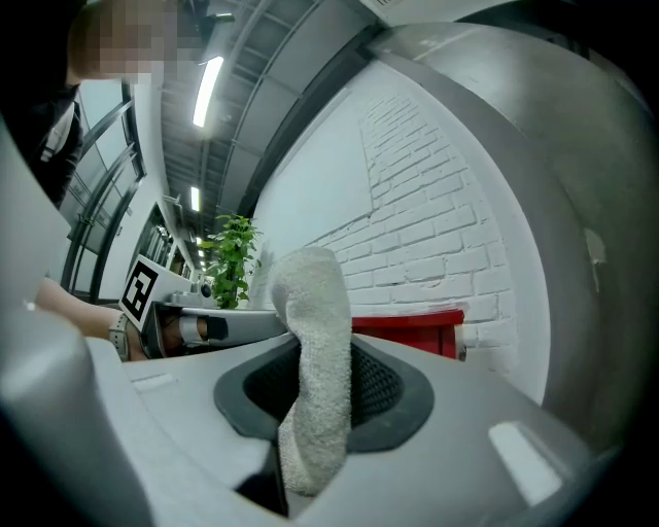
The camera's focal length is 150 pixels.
Find the distance between the spot at [327, 164] and the camera.
[A] 41 centimeters
[B] 105 centimeters
[C] 26 centimeters
[D] 66 centimeters
B
How far away does the spot at [234, 255] sit from the point where this was shot?
[A] 214 centimeters
[B] 136 centimeters
[C] 87 centimeters
[D] 337 centimeters
B
In terms of depth, which comes first from the camera: the spot at [417, 215] or the spot at [311, 130]?
[A] the spot at [417, 215]
[B] the spot at [311, 130]
A
For this image, is the camera closer to the spot at [465, 214] or not, when compared with the spot at [389, 175]?
[A] Yes
[B] No
A
Distance of the spot at [330, 138] from the lens?
[A] 220 centimeters
[B] 769 centimeters
[C] 411 centimeters
[D] 117 centimeters
D
Please determine how far apart the spot at [389, 175] and the spot at [311, 130] are.
[A] 167 centimeters
[B] 57 centimeters
[C] 286 centimeters
[D] 97 centimeters
A
How far off is the spot at [330, 138] from the spot at [465, 214]?
[A] 61 centimeters
[B] 13 centimeters
[C] 130 centimeters
[D] 28 centimeters
C
